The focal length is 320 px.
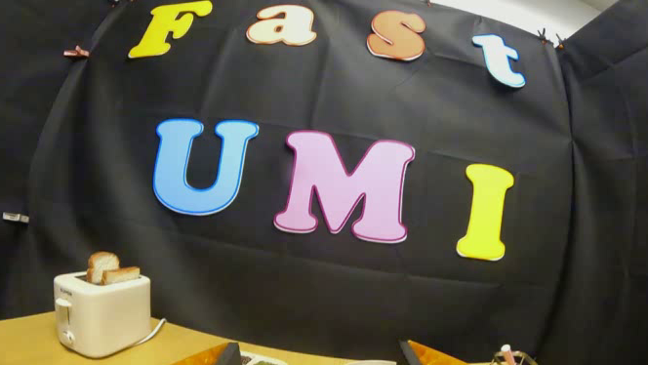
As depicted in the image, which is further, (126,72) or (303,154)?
(126,72)

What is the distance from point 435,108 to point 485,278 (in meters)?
0.561

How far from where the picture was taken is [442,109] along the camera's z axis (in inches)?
34.02

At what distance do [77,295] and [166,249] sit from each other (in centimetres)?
40.0

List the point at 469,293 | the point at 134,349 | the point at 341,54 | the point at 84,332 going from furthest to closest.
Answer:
the point at 341,54 > the point at 469,293 > the point at 134,349 > the point at 84,332

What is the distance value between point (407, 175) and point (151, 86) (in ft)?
2.884

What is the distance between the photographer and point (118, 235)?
0.809 m

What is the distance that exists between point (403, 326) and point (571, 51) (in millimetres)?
1304

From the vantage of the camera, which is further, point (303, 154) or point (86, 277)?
point (303, 154)

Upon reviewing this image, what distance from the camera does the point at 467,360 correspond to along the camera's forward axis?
68.6 cm

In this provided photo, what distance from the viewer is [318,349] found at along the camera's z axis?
71.4 cm

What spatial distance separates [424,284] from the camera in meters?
0.745

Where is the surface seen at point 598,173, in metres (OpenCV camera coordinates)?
(0.832, -0.065, 0.707)

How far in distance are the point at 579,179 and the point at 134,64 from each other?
1.579 m

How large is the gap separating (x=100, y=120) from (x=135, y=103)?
0.161m

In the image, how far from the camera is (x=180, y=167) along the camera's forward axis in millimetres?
848

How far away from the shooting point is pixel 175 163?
852 millimetres

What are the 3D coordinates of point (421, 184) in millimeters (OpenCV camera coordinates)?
(253, 4, 809)

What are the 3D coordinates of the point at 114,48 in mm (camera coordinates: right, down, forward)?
(-850, -664, 996)

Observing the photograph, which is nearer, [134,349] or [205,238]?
[134,349]

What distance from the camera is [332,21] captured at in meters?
0.958

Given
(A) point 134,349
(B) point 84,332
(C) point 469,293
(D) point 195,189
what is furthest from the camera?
(D) point 195,189

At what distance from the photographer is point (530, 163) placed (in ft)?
2.672
